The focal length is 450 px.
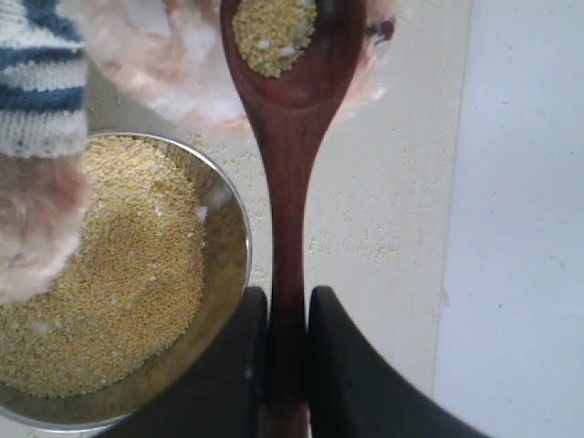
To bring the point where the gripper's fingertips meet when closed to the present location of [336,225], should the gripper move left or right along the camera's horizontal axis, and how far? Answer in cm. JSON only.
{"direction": "right", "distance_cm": 4.0}

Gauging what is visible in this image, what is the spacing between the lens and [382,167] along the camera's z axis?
0.413 metres

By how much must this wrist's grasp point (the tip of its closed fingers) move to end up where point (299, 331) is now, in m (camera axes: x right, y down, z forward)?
(0.003, -0.002, -0.017)

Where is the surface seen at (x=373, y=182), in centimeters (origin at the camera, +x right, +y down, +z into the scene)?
(7.6, -1.7, 40.8)

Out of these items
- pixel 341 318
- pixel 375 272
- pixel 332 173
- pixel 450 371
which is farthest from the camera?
pixel 450 371

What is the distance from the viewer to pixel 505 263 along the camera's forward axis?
0.466m

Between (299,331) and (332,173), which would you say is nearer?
(299,331)

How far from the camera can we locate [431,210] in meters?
0.478

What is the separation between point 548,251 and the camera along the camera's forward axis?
43.3 centimetres

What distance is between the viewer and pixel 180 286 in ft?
0.830

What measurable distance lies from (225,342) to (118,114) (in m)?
0.195

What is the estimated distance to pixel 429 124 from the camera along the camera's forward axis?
0.450m

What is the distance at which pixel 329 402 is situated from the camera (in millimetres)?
78

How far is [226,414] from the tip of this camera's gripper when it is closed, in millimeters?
57

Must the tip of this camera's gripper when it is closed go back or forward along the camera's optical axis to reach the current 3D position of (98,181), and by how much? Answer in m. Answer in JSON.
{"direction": "forward", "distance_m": 0.091}

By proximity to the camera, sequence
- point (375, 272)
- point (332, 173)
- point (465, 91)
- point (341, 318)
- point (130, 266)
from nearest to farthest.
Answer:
1. point (341, 318)
2. point (130, 266)
3. point (332, 173)
4. point (375, 272)
5. point (465, 91)

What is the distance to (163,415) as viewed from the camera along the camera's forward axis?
0.063 meters

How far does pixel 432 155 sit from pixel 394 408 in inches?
16.73

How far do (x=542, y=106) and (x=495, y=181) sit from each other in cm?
8.4

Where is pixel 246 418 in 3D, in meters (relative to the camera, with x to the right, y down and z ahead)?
(-0.006, 0.031, 0.065)

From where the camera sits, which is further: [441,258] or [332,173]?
[441,258]

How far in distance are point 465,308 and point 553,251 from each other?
0.118 meters

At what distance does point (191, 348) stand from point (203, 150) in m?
0.121

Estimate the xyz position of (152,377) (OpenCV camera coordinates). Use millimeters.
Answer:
(-71, 92, 235)

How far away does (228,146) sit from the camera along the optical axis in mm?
302

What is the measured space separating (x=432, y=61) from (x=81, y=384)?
0.393 meters

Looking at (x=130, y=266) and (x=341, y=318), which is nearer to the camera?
(x=341, y=318)
